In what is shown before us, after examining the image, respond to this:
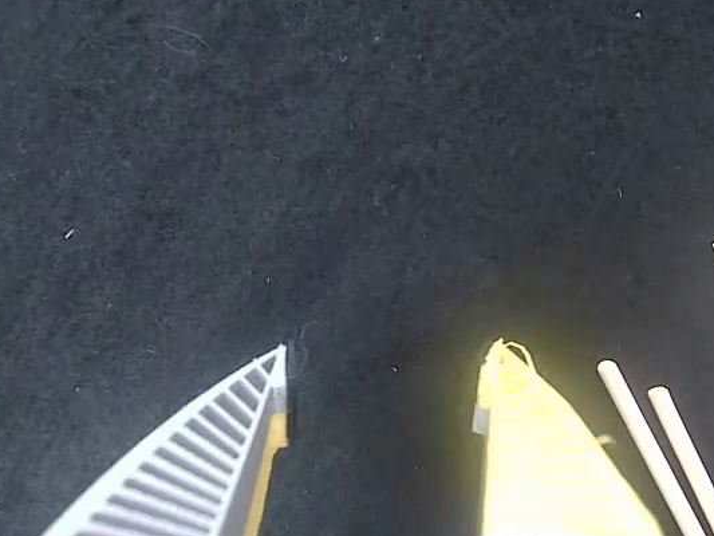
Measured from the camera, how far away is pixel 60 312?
0.17 m

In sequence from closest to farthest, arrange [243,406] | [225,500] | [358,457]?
[225,500]
[243,406]
[358,457]

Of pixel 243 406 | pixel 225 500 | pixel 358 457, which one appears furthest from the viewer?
pixel 358 457

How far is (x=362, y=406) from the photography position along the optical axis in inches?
6.87

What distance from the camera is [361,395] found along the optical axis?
0.574 feet

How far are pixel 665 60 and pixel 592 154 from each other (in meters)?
0.04

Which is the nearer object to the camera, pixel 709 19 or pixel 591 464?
pixel 591 464

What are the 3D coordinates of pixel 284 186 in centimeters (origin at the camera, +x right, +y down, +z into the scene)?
(-2.1, -2.4, 17.8)

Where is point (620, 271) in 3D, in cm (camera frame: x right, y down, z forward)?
(8.1, 0.1, 18.9)

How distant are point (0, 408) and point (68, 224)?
2.08 inches

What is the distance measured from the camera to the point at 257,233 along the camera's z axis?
0.577 ft

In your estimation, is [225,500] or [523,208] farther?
[523,208]

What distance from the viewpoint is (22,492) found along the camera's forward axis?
162 millimetres

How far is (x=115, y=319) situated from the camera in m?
0.17

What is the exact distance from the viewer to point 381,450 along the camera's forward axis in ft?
0.57

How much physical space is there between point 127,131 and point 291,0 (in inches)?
2.44

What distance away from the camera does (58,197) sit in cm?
17.1

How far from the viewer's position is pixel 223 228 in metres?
0.17

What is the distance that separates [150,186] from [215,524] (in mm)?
114

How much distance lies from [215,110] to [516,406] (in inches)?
4.72

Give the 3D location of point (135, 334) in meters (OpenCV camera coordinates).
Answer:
(-0.062, 0.018, 0.170)

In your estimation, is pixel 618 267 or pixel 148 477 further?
pixel 618 267

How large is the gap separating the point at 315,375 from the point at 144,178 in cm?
7.4
